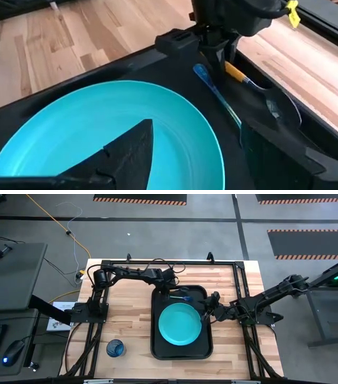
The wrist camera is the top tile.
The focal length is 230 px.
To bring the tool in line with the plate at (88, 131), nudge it left.
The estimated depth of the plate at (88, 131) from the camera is 311 millimetres.
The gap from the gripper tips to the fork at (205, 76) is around 268 millimetres.
